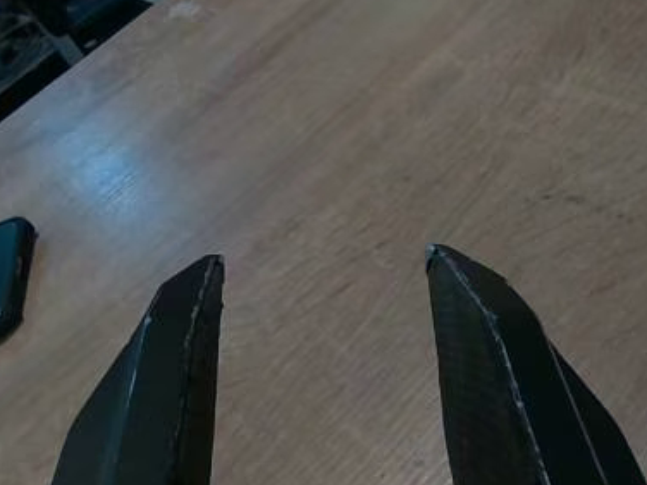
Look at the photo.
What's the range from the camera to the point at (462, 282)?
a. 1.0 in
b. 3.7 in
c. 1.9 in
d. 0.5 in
b
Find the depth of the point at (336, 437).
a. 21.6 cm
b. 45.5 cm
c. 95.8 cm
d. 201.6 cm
a
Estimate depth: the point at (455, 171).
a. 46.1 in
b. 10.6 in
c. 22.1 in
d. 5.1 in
b
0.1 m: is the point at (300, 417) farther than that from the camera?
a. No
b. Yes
b
